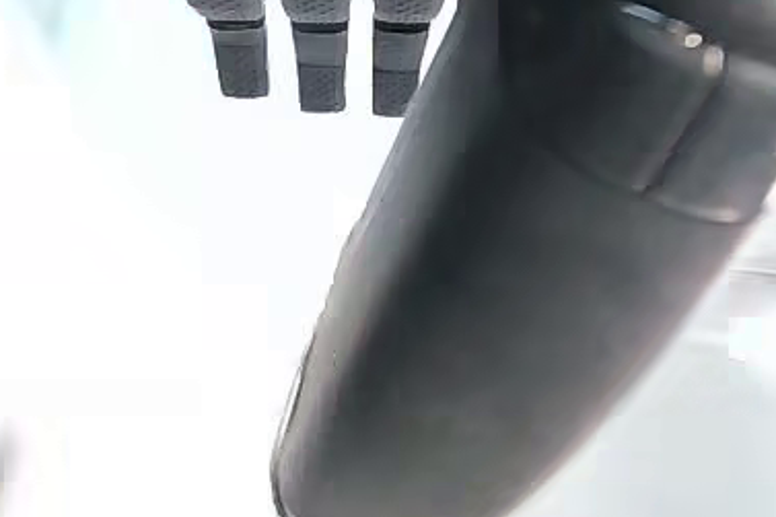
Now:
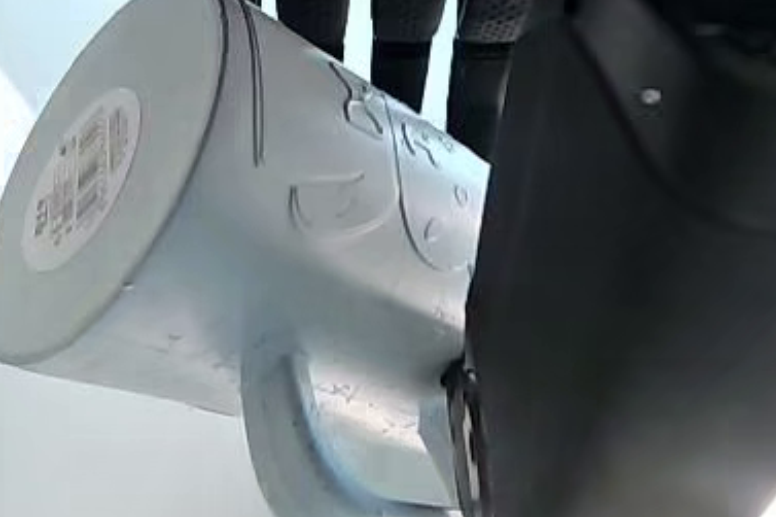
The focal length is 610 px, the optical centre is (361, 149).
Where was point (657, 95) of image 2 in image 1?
moved
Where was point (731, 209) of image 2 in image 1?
on the gripper
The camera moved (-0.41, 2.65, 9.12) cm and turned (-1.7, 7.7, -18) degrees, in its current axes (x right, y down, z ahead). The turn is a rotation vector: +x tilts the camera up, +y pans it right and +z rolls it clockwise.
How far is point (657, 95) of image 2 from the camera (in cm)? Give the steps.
In image 1: it moved, so can't triangulate
Depth ≈ 4.7 cm
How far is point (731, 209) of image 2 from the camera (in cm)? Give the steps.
In image 1: it moves with the camera, so can't triangulate
Depth ≈ 4.5 cm
